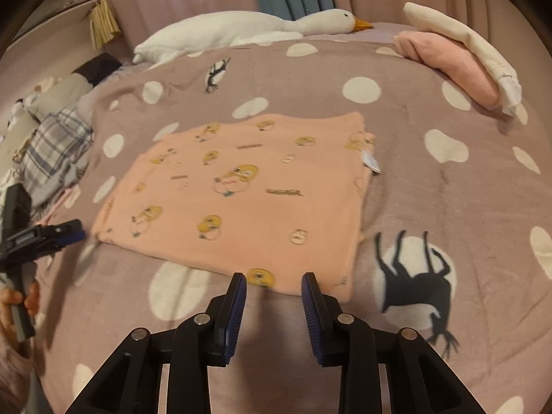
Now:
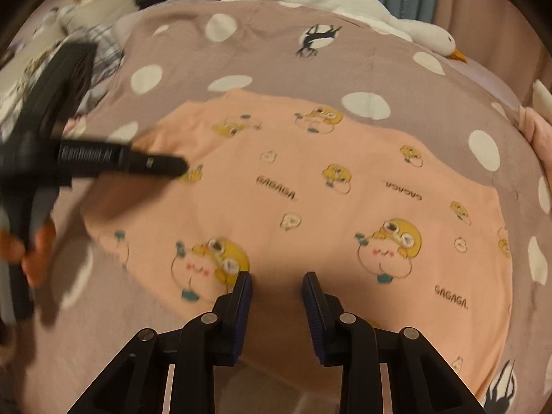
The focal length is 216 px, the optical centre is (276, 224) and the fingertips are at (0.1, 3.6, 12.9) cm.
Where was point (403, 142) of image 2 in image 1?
[262, 121]
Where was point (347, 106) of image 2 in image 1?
[235, 115]
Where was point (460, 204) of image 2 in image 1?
[307, 136]
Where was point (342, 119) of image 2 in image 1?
[220, 126]
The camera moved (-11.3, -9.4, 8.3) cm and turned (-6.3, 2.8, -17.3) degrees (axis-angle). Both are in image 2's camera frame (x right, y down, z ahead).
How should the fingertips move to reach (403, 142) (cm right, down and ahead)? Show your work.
In image 1: (262, 121)
Lens distortion: too large to triangulate
Estimated depth ≈ 18.2 cm
Right of the camera ≈ 13.0 cm
Down from the camera ≈ -8.5 cm
Offset = (right, down, depth) − fingertips = (13.0, -8.5, 18.2) − (0.1, 3.6, 12.9) = (12.9, -12.1, 5.3) cm
Between the fingers? no
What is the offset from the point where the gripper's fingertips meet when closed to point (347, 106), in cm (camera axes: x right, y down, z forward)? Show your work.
In image 1: (235, 115)
Lens distortion: too large to triangulate
Estimated depth ≈ 23.3 cm
Right of the camera ≈ 9.1 cm
Down from the camera ≈ -15.0 cm
Offset = (right, down, depth) − fingertips = (9.1, -15.0, 23.3) − (0.1, 3.6, 12.9) = (9.0, -18.6, 10.4) cm
Between the fingers? no
